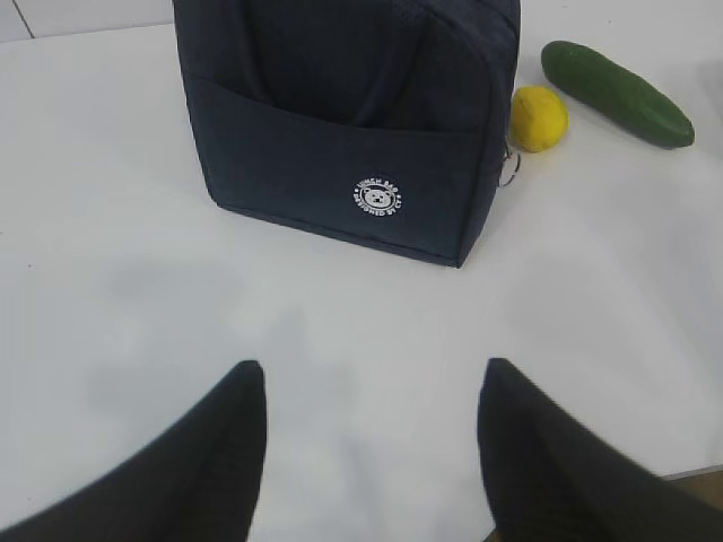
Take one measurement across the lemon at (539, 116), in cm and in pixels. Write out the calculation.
Physical span ≈ 6.1 cm
Edge pixels: (539, 86), (539, 153)
Apparent span = 153 - 86 = 67 px
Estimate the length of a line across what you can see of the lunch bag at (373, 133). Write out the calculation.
Physical span ≈ 22.6 cm
Edge pixels: (193, 133), (507, 133)
Apparent span = 507 - 193 = 314 px
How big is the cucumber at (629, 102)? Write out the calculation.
Physical span ≈ 16.7 cm
Edge pixels: (543, 49), (693, 141)
Apparent span = √((693 - 543)² + (141 - 49)²) = 176 px
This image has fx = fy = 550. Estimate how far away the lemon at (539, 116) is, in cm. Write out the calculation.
Distance from the camera = focal length × physical span / apparent span = 550 × 6.1 / 67 = 50.1 cm
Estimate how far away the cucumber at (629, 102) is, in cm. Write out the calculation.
Distance from the camera = focal length × physical span / apparent span = 550 × 16.7 / 176 = 52.2 cm
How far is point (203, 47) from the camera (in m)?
0.357
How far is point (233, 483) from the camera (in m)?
0.095
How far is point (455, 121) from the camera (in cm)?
33.3
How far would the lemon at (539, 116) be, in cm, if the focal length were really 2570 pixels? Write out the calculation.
Distance from the camera = focal length × physical span / apparent span = 2570 × 6.1 / 67 = 234.0 cm
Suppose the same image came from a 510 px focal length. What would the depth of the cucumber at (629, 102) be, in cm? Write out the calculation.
Distance from the camera = focal length × physical span / apparent span = 510 × 16.7 / 176 = 48.4 cm
